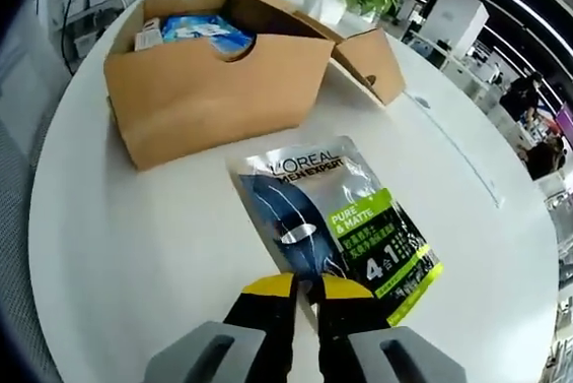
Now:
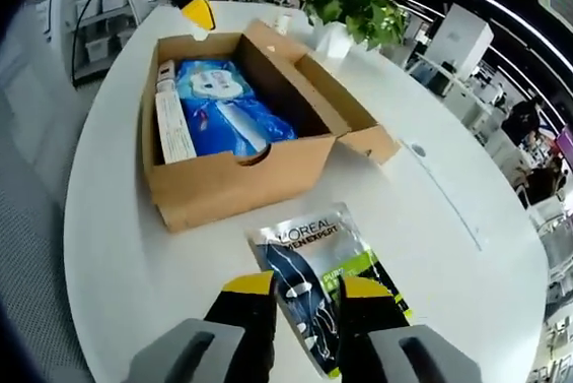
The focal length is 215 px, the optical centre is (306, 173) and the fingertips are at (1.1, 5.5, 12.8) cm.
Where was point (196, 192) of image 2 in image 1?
[167, 100]
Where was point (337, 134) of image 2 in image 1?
[335, 40]
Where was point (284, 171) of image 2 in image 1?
[274, 79]
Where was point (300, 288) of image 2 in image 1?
[300, 231]
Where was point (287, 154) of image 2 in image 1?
[277, 52]
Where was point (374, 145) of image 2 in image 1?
[378, 70]
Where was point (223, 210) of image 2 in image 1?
[201, 136]
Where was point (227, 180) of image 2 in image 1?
[205, 84]
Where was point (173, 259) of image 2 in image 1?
[139, 199]
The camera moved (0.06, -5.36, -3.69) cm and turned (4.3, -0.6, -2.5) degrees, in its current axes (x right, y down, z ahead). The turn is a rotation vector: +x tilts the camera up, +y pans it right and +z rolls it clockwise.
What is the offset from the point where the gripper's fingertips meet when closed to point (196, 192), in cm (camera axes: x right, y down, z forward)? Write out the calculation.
In image 1: (167, 100)
Lens distortion: too large to triangulate
Depth by eye ≈ 14.1 cm
Right of the camera ≈ -8.0 cm
Down from the camera ≈ 1.4 cm
From the fingertips = (right, down, depth) - fingertips = (-8.0, 1.4, 14.1) - (1.1, 5.5, 12.8) = (-9.1, -4.1, 1.3) cm
Would closing now pinch that exact spot? no
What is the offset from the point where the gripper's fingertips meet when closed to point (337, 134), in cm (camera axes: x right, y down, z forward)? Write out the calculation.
In image 1: (335, 40)
Lens distortion: too large to triangulate
Depth by eye ≈ 18.3 cm
Right of the camera = (x - centre x) × depth / focal length = (337 - 306) × 18.3 / 215 = 2.6 cm
Down from the camera = (y - centre y) × depth / focal length = (134 - 173) × 18.3 / 215 = -3.3 cm
From the fingertips = (right, down, depth) - fingertips = (2.6, -3.3, 18.3) - (1.1, 5.5, 12.8) = (1.5, -8.8, 5.5) cm
Would closing now pinch that exact spot? no
